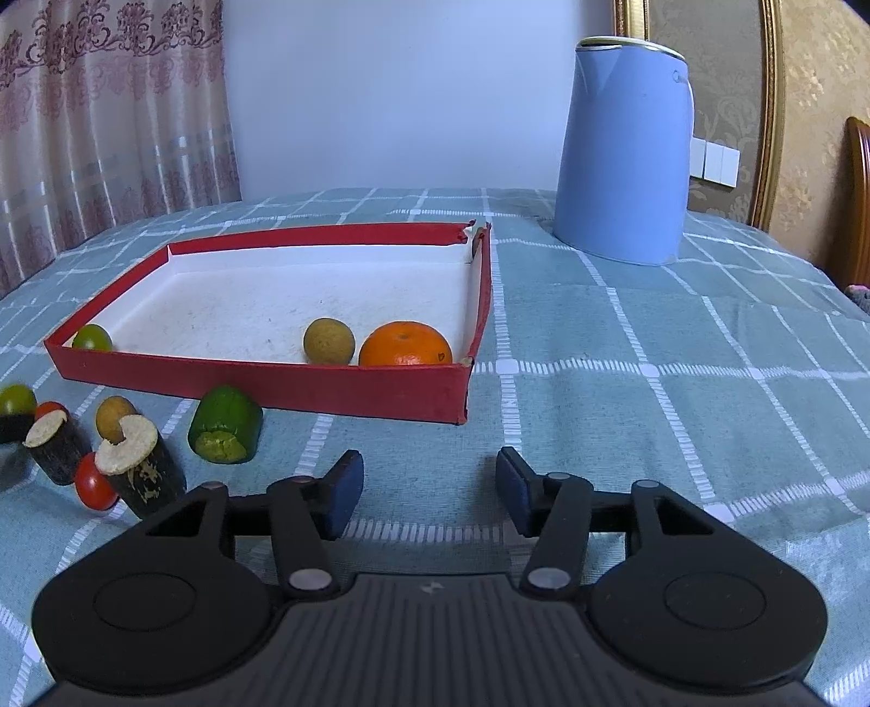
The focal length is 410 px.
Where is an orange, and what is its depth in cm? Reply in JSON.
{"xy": [397, 342], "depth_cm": 18.8}
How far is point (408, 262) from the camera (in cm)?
33.6
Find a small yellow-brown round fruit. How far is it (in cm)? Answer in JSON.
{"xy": [327, 342], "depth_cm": 20.9}
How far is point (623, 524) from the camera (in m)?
0.085
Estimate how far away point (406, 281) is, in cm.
31.1
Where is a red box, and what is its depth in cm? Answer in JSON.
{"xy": [218, 288], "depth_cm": 32.0}
